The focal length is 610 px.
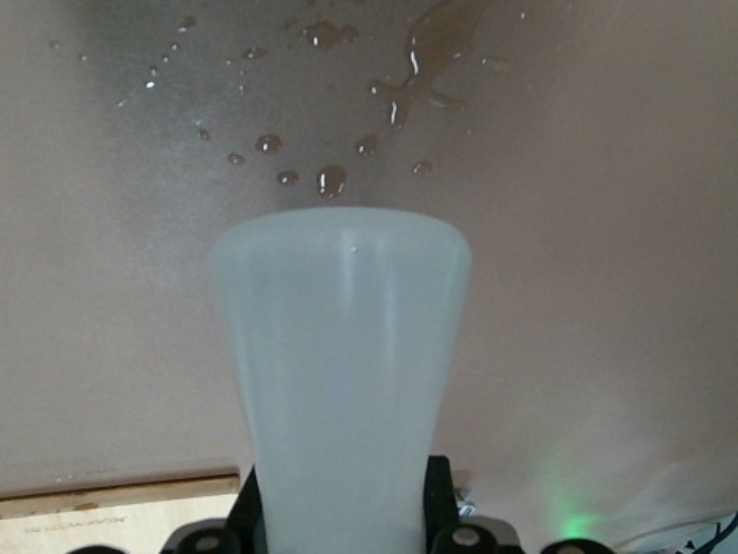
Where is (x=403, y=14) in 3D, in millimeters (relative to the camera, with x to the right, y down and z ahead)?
(13, -95, 216)

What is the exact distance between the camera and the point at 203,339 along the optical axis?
1.136 feet

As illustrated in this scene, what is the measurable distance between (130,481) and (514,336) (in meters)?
0.31

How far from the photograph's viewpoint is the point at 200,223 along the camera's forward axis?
27.8cm

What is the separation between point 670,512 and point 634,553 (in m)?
0.27

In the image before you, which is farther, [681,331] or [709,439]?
[709,439]

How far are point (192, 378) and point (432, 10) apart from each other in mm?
259

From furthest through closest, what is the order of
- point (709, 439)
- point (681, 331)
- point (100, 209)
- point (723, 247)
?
1. point (709, 439)
2. point (681, 331)
3. point (723, 247)
4. point (100, 209)

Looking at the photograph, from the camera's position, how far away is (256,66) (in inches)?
8.77

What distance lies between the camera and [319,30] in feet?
0.71

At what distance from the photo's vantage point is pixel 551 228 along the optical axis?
32.6 centimetres

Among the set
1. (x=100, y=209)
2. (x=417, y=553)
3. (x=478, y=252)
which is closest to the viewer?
(x=417, y=553)

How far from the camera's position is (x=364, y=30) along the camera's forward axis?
0.22m

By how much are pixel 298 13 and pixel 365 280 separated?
0.417ft

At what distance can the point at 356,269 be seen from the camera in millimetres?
126

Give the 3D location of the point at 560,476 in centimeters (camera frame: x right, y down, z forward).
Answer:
(21.6, 22.5, 67.5)

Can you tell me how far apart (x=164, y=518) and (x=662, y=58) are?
477 millimetres

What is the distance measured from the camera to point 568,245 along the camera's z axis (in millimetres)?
341

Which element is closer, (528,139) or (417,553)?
(417,553)

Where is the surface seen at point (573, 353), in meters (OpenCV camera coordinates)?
(0.153, 0.057, 0.446)

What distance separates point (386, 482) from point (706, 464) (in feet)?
2.57

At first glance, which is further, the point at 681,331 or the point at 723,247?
the point at 681,331

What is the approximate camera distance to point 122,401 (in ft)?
1.25
